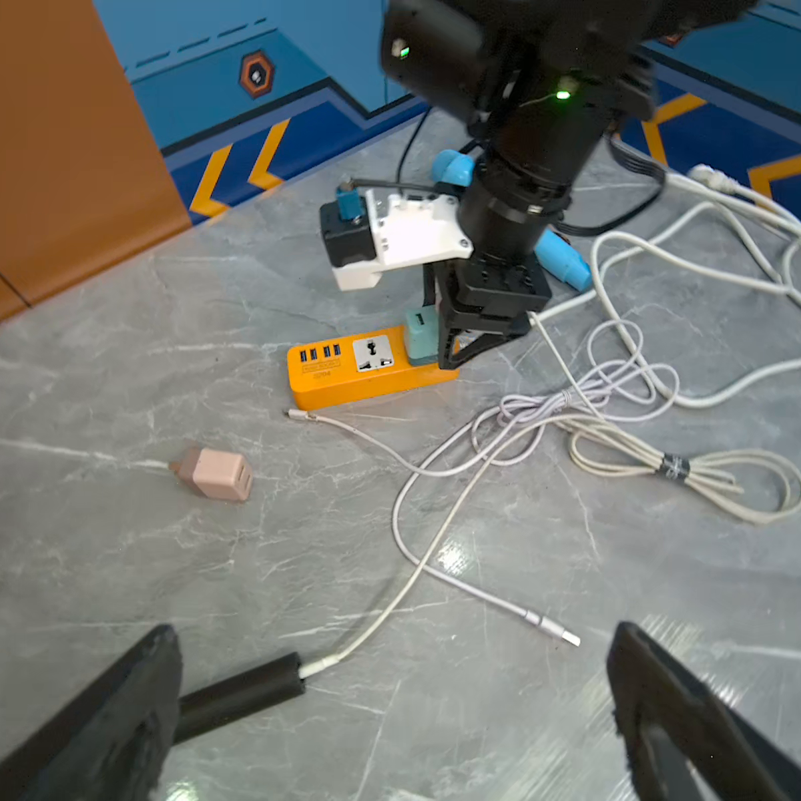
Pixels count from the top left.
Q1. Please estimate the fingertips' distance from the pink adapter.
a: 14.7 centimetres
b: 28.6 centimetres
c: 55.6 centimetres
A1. b

